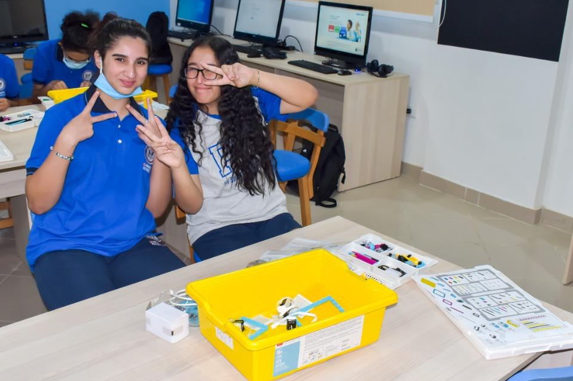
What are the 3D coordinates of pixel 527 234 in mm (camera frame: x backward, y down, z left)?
(-3745, 270, -1481)

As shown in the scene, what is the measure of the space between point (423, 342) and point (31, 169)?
1.31 meters

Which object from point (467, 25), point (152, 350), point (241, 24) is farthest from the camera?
point (241, 24)

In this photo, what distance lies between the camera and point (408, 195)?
14.1ft

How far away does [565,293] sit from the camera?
3.09 m

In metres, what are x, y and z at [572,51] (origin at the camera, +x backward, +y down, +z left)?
(-3.59, -0.82, -1.68)

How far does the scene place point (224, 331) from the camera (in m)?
1.30

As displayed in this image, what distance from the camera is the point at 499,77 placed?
387 centimetres

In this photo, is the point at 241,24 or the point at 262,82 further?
the point at 241,24

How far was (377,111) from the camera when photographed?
14.0ft

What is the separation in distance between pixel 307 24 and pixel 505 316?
401cm

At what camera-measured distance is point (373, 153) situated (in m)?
4.40

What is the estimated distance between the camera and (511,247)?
355cm

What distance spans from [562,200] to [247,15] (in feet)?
9.90

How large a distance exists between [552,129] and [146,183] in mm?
2708

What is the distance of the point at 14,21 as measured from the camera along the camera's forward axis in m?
5.47

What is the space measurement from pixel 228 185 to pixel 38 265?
0.73m

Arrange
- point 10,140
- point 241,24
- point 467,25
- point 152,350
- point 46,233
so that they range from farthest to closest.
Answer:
point 241,24
point 467,25
point 10,140
point 46,233
point 152,350

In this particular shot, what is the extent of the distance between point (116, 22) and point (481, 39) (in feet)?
8.80

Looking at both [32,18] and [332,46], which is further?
[32,18]

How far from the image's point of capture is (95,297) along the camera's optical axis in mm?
1570

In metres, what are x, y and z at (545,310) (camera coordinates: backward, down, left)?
(-1.60, 0.31, -0.68)

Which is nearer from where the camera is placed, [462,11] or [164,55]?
[462,11]
